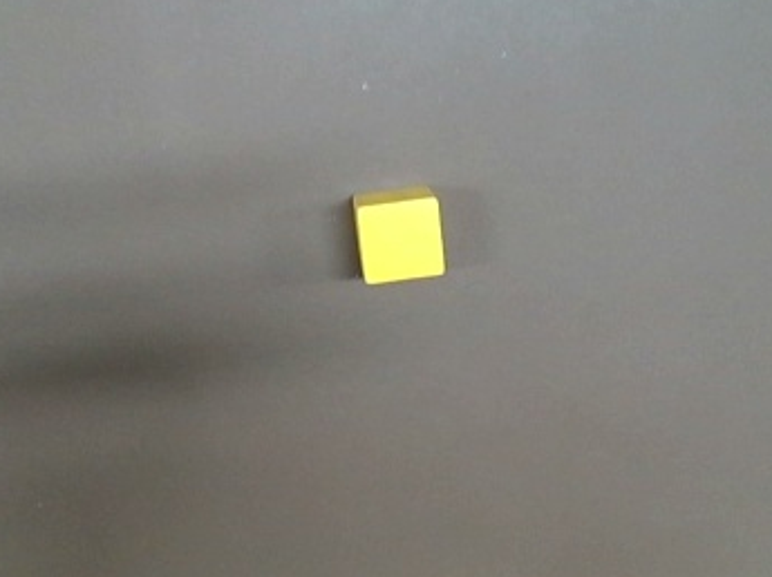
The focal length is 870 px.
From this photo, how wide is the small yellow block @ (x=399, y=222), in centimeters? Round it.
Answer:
~5 centimetres
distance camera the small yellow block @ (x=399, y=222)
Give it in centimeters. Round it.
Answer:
~54 centimetres
